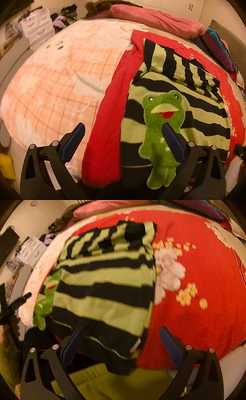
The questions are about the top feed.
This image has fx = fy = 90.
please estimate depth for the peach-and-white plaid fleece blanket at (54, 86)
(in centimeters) 22.0 cm.
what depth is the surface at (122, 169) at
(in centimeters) 11.7 cm.
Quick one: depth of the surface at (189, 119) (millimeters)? 178 mm.
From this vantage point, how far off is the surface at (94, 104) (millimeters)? 202 mm.
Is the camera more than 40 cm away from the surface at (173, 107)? No.
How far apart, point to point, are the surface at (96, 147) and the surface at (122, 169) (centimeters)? 5.8 cm.
